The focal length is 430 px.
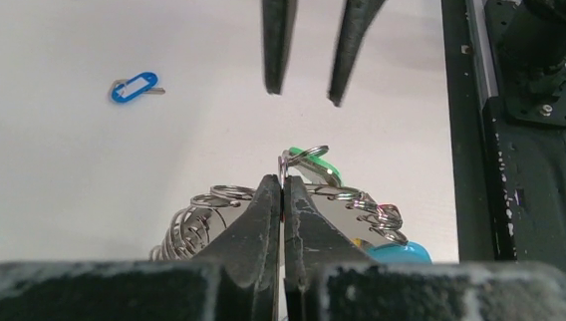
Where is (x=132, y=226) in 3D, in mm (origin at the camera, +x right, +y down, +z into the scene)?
(-115, 50, 333)

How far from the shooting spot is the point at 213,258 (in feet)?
0.263

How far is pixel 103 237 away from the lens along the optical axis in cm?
32.8

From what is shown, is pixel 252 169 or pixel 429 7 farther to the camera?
pixel 429 7

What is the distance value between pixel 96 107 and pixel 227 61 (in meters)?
0.136

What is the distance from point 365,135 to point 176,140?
0.556 feet

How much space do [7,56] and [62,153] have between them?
0.160 m

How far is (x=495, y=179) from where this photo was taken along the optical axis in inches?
14.44

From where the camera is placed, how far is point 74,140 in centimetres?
38.2

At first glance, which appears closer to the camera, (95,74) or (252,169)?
(252,169)

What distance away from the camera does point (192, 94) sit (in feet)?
1.368

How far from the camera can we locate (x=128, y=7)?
50.0cm

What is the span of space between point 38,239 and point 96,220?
1.65 inches

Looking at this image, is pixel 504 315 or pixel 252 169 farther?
pixel 252 169

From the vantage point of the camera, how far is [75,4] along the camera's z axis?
0.502 metres

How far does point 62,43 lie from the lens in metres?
0.459

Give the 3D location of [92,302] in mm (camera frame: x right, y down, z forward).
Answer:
(-14, 11, 33)

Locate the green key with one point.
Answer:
(309,158)
